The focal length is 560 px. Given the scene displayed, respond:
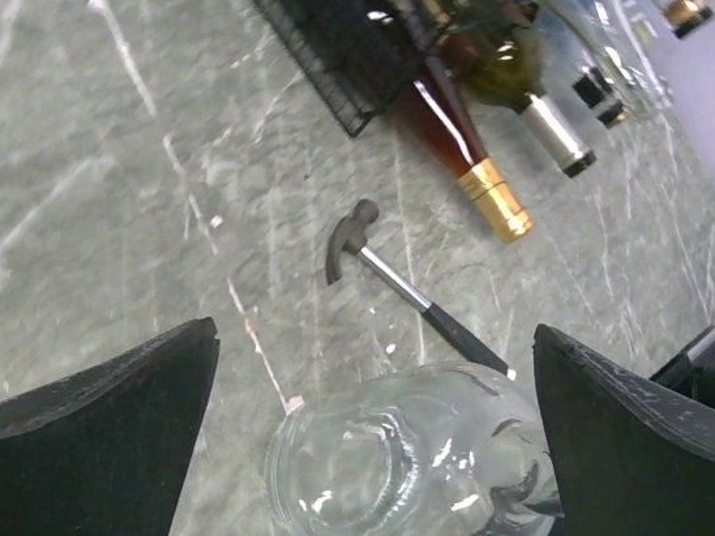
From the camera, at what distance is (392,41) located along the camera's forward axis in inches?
15.48

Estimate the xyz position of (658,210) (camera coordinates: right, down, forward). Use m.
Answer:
(0.325, -0.062, 0.584)

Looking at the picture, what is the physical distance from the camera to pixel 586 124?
57.2 centimetres

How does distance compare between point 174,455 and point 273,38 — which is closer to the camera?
point 174,455

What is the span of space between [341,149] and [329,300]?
0.119 m

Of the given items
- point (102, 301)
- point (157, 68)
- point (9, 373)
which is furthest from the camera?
point (157, 68)

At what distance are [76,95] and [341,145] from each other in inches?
6.85

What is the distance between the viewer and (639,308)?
52.2 cm

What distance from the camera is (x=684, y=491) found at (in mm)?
70

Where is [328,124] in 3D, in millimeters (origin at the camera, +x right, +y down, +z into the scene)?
(-21, -107, 424)

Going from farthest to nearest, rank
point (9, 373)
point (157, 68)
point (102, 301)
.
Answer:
1. point (157, 68)
2. point (102, 301)
3. point (9, 373)

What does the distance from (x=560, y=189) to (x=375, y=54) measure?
9.10 inches

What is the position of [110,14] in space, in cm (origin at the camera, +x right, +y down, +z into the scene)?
(-15.9, -16.4, 37.4)

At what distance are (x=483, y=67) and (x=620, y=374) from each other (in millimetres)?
385

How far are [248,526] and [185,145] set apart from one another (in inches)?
9.20

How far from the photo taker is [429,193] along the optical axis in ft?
1.466

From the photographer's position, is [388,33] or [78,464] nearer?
[78,464]

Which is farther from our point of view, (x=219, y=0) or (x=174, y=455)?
(x=219, y=0)

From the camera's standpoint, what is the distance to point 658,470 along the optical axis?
78 millimetres

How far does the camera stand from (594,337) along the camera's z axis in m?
0.481

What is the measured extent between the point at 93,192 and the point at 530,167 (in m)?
0.361

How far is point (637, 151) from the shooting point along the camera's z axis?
600 mm

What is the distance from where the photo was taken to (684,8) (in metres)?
0.404
